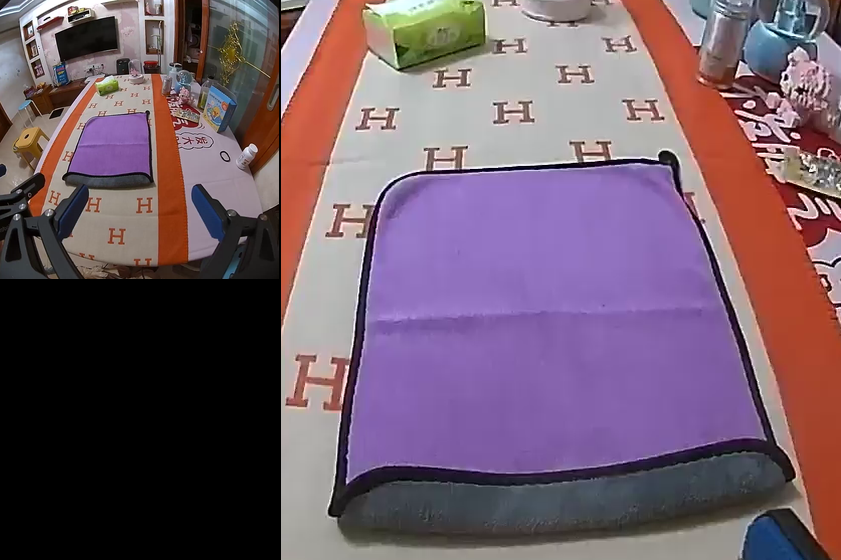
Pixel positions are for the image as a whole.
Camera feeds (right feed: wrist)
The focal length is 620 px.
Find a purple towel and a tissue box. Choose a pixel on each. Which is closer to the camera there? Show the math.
Purple towel: at (544, 322), depth ≈ 46.1 cm
Tissue box: at (428, 32), depth ≈ 70.2 cm
Comparison: 46.1 < 70.2
Closer: purple towel
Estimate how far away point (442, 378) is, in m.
0.432
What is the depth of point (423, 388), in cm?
42.7
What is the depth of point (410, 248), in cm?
51.3
